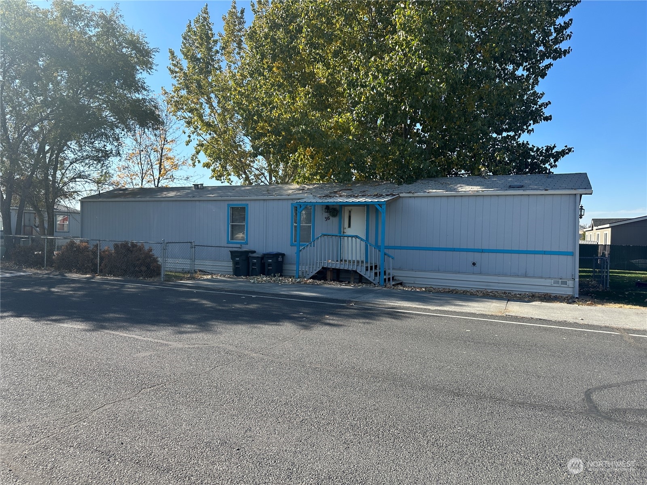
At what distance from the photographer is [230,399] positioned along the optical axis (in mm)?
4422

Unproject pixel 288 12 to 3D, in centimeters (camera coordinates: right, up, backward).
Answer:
(-156, 1023, -2022)

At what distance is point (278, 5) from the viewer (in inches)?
809

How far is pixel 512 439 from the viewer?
3.67 metres

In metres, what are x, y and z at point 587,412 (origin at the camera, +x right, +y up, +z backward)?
(2.47, -1.59, -4.25)

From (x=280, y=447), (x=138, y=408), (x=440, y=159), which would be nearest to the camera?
(x=280, y=447)

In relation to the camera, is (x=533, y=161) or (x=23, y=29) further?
(x=533, y=161)

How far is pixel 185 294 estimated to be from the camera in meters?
11.3

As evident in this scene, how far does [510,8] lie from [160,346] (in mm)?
18615

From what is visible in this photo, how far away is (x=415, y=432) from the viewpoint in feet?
12.4

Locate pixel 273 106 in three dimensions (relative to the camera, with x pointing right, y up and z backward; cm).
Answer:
(-218, 595, -1980)

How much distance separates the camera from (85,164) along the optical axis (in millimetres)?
21281

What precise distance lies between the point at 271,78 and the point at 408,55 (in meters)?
7.69

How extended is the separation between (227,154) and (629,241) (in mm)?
29876

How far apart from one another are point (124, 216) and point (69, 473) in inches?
717

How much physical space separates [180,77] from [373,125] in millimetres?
14705

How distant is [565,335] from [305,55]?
16.8 m

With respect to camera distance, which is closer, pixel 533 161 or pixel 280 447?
pixel 280 447

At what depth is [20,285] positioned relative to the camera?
39.9 ft

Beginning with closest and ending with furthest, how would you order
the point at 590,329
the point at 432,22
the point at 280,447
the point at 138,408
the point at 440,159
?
the point at 280,447 → the point at 138,408 → the point at 590,329 → the point at 432,22 → the point at 440,159

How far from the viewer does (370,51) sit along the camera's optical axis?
17.5m

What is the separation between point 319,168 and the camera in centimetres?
2012

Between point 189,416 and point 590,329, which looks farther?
point 590,329
